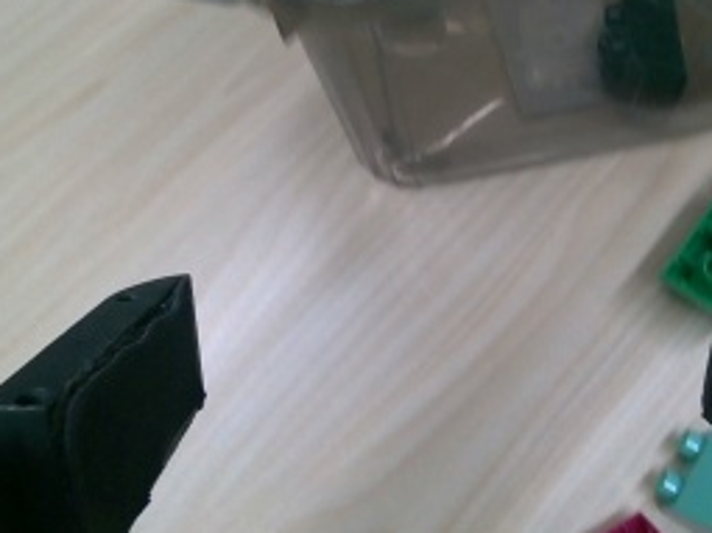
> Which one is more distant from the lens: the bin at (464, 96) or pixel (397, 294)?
Pixel (397, 294) is further away.
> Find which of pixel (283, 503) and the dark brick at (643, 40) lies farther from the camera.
Pixel (283, 503) is farther.
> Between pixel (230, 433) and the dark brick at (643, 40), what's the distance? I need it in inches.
Close to 7.8 in.
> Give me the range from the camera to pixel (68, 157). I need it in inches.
I'd estimate 11.7 in.
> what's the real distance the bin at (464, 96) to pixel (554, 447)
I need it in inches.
About 5.0 in, straight-line.
